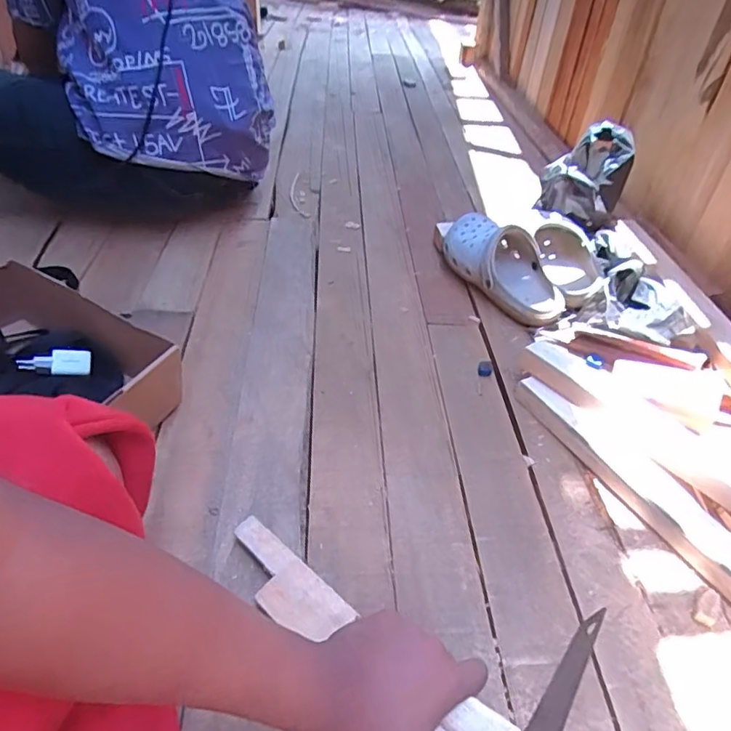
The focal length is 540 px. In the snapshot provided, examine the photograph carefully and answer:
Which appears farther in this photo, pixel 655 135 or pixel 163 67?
pixel 655 135

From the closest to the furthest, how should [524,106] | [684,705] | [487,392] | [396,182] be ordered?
1. [684,705]
2. [487,392]
3. [396,182]
4. [524,106]

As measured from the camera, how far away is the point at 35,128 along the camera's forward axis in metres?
0.865

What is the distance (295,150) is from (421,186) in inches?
14.27

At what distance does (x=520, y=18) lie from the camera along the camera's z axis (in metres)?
1.740

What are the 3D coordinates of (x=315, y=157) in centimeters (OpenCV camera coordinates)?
(-12.5, -52.3, 134.7)

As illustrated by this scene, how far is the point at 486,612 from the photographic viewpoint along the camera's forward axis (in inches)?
20.19

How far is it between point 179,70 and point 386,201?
48.8 centimetres

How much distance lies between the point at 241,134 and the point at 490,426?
69.7 centimetres

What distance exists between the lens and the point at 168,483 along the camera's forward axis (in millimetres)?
608

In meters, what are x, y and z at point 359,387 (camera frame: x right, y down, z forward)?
(-0.008, 0.030, 0.735)

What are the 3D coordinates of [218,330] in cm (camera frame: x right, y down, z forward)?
(-22.0, -5.2, 80.1)

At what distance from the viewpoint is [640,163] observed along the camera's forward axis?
1106 mm

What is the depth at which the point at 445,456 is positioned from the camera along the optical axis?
2.105ft

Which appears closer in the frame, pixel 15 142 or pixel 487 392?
pixel 487 392

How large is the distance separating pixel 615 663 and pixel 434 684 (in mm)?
203

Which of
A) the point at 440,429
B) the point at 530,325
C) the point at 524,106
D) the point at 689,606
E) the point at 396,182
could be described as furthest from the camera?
the point at 524,106

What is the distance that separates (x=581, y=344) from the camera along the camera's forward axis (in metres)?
0.819

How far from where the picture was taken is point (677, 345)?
2.535ft

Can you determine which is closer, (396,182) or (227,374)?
(227,374)

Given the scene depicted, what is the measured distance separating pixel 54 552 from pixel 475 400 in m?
0.561

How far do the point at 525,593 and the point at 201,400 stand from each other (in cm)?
43.8

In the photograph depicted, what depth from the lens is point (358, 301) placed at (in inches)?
35.64
